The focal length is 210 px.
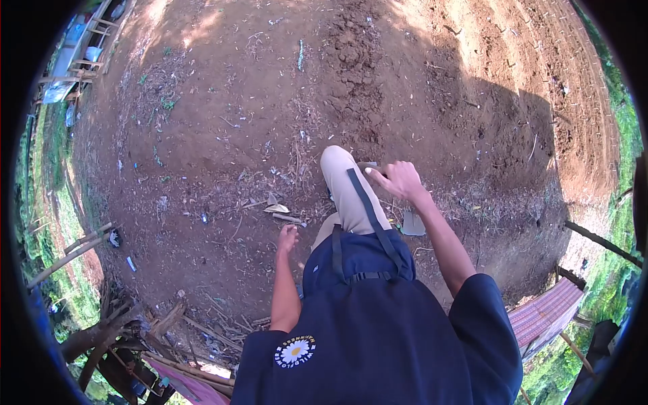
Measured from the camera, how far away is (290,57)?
1126 millimetres

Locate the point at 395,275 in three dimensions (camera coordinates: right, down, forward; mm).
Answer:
(149, 166, 446)

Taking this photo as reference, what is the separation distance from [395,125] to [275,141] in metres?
0.780

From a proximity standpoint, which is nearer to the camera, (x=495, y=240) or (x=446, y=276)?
(x=446, y=276)

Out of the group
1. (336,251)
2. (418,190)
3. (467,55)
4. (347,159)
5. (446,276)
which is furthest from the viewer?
(467,55)

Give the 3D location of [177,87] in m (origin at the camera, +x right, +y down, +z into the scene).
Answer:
(-1.184, -0.893, 1.057)

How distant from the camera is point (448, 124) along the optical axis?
1.124 metres

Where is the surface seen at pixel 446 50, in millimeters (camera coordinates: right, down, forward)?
(794, -1068, 979)

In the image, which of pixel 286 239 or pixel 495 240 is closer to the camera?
pixel 286 239

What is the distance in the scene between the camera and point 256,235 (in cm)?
144.9

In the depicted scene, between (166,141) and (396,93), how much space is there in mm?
1697

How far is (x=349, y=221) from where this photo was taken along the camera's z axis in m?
0.615

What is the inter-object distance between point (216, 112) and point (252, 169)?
0.494 m

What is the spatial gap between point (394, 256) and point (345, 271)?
0.129 metres

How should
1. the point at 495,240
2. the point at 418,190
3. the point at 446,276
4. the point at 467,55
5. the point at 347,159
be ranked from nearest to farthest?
the point at 446,276, the point at 418,190, the point at 347,159, the point at 467,55, the point at 495,240

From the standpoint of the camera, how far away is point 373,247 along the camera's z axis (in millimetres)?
520

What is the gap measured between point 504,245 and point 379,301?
192.4cm

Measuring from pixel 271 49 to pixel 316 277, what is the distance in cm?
142.3

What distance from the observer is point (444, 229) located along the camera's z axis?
382 millimetres

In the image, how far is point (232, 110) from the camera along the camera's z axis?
1.179 meters

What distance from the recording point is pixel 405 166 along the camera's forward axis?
47.2 centimetres

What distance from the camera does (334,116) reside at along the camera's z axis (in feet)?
3.934

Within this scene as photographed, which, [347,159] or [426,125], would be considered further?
[426,125]
